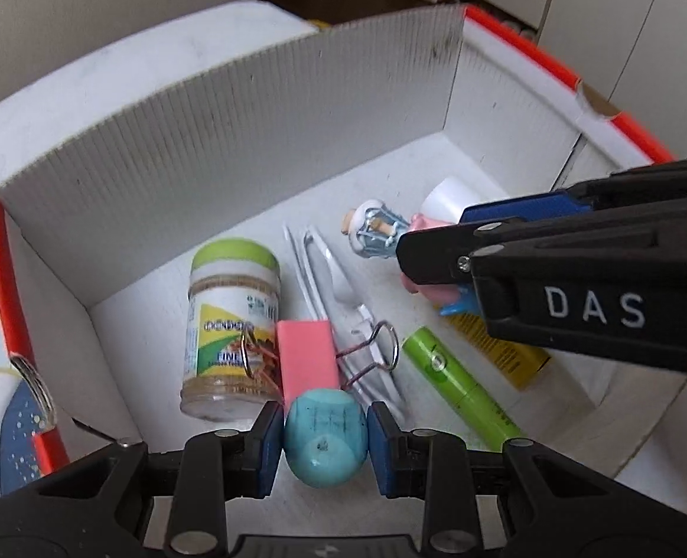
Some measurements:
Query: How far is the spot at pixel [650, 180] from where the picture was taken?
Result: 4.6 inches
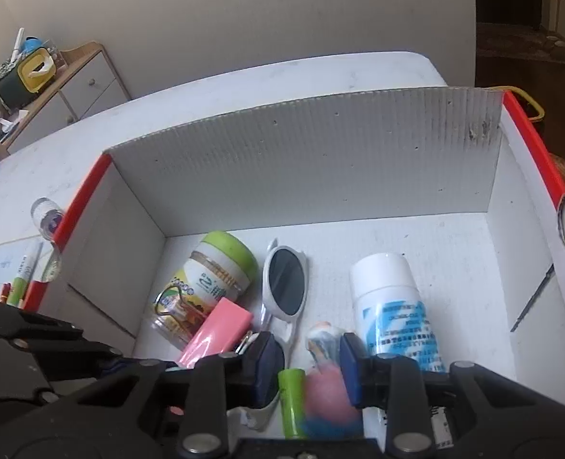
Query: How far is the spot at pixel [300, 152] from where the picture was taken?
Result: 9.0 inches
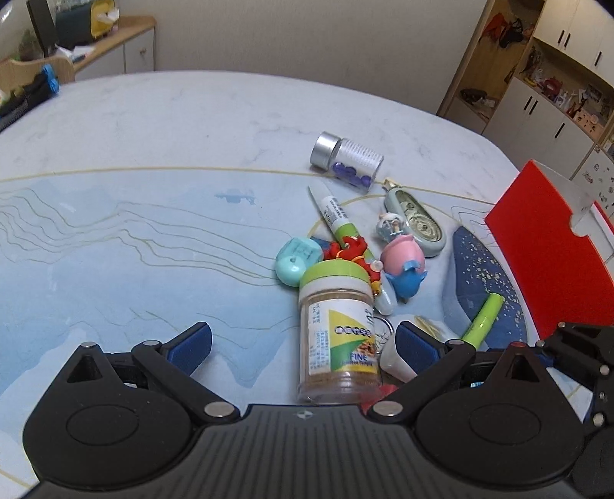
Query: How far is the spot at pixel [310, 319] from where the picture was taken?
Result: 6.1 inches
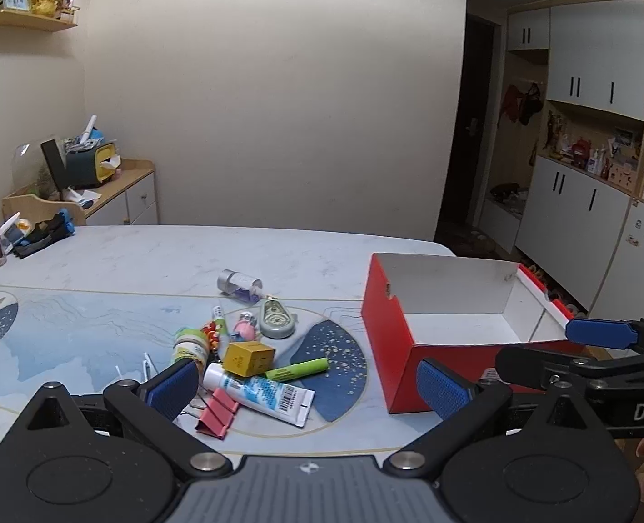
Query: How far is the spot at pixel [282, 240] from where the picture was taken?
Result: 30.2 inches
